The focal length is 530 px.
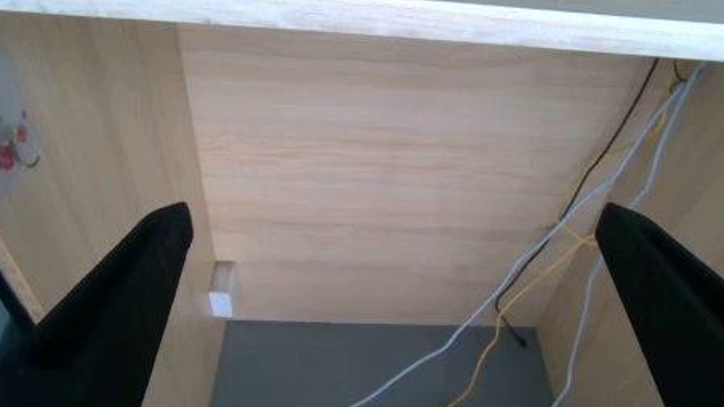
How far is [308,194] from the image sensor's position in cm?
106.9

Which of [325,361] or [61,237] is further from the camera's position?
[325,361]

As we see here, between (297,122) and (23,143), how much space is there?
1.784ft

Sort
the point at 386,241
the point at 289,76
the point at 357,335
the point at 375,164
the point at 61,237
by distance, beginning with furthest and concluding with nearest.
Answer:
the point at 357,335 > the point at 386,241 > the point at 375,164 > the point at 289,76 > the point at 61,237

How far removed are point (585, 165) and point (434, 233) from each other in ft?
1.06

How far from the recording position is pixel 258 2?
17.5 cm

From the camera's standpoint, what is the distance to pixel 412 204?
109.8 centimetres

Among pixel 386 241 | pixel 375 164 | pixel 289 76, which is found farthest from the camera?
pixel 386 241

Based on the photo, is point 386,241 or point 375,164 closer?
point 375,164

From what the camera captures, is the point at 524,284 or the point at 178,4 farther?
the point at 524,284

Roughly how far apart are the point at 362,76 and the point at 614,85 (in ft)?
1.40

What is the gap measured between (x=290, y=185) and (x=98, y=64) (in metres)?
0.50

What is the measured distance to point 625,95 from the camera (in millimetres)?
945

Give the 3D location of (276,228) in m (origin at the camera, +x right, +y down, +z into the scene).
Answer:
(-0.176, 0.055, 1.130)

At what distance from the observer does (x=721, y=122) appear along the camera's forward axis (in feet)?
2.72

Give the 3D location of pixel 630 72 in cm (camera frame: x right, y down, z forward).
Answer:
(44.7, -21.5, 91.6)

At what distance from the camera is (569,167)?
3.439 feet

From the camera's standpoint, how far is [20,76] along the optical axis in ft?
1.45

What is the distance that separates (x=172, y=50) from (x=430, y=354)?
0.90m

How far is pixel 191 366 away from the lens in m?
1.02

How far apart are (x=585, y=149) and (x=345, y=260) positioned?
1.771 ft

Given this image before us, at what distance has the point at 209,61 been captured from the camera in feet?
2.87

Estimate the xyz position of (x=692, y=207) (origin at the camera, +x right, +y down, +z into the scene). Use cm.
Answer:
(53.5, 0.8, 87.5)
